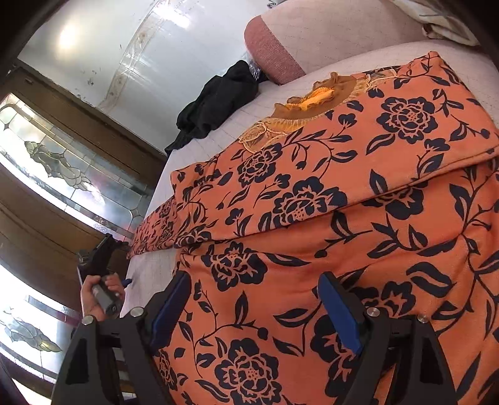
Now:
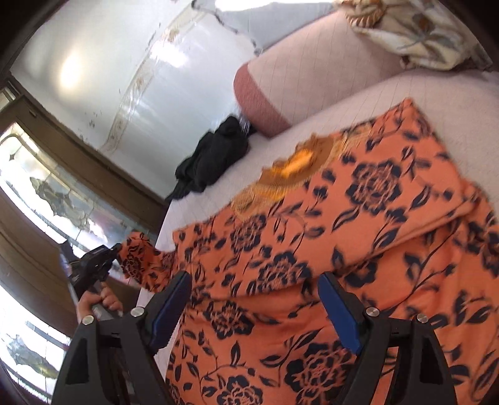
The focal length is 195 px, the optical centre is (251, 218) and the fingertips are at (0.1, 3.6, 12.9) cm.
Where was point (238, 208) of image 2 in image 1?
[247, 143]
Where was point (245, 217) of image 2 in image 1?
[256, 150]
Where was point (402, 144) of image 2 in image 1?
[431, 86]
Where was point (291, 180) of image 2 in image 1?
[309, 113]
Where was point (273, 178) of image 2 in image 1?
[288, 112]
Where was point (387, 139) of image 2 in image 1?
[415, 80]
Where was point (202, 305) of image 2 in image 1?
[200, 249]
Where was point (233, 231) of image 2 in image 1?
[241, 164]
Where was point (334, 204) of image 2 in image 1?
[365, 130]
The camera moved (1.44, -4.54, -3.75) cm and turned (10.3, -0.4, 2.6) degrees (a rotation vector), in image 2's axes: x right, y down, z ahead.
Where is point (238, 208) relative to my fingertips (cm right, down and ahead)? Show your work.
In image 1: (247, 143)
Lens distortion: too large to triangulate
Depth by eye: about 32.8 cm
Right of the camera = (x - centre x) * depth / focal length = (238 - 251) * 32.8 / 195 = -2.2 cm
Down from the camera = (y - centre y) * depth / focal length = (208 - 218) * 32.8 / 195 = -1.7 cm
From the fingertips = (right, down, depth) - fingertips = (-2.2, -1.7, 32.8) - (0.1, 3.6, 12.9) = (-2.3, -5.3, 19.9) cm
Would closing now pinch that exact spot? no
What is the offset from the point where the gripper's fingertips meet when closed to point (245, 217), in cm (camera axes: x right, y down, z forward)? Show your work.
In image 1: (256, 150)
Lens distortion: too large to triangulate
Depth by eye: about 30.2 cm
Right of the camera: about -0.9 cm
Down from the camera: about 0.0 cm
From the fingertips = (right, down, depth) - fingertips = (-0.9, 0.0, 30.2) - (0.1, 3.6, 12.9) = (-1.0, -3.6, 17.3) cm
Would closing now pinch that exact spot? no
